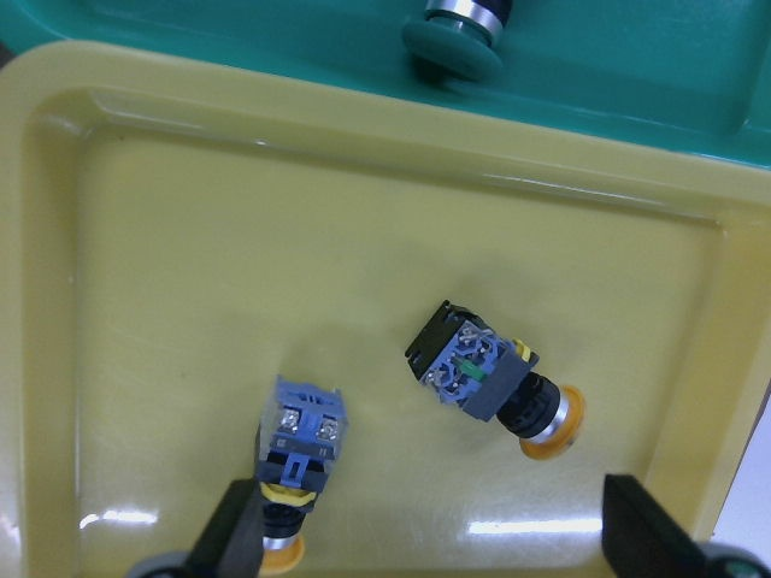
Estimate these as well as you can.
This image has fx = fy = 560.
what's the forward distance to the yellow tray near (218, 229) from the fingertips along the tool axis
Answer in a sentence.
Along the tool axis, the yellow tray sits beyond the tool tip by 2.7 inches.
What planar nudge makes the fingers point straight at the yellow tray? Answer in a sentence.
Lining up the fingers on the yellow tray means moving them 3.1 inches left and 3.0 inches up.
